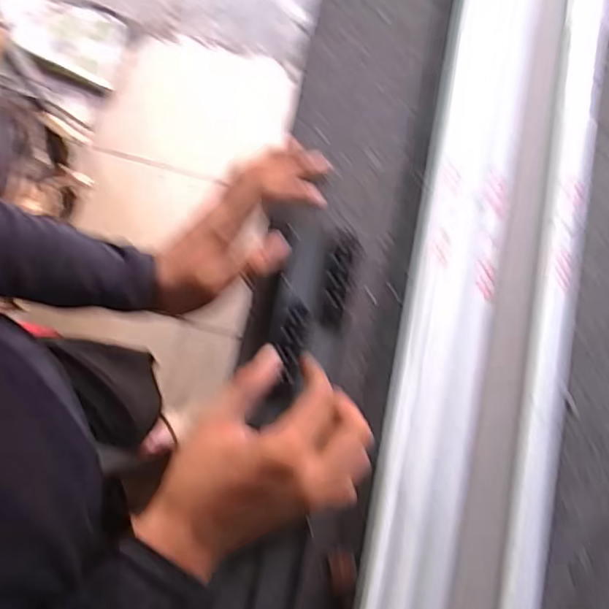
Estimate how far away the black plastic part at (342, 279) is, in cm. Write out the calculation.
Edge pixels: (346, 230), (329, 328)
Actual size ≈ 8.2 cm
Size in the image = √((346 − 329)² + (328 − 230)²) = 99 px
Focal length ≈ 560 px
Distance = focal length × actual size / size in the image = 560 × 8.2 / 99 = 46.4 cm
